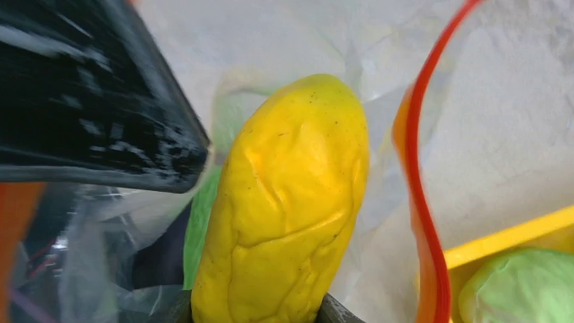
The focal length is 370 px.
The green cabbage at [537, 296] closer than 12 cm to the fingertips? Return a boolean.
false
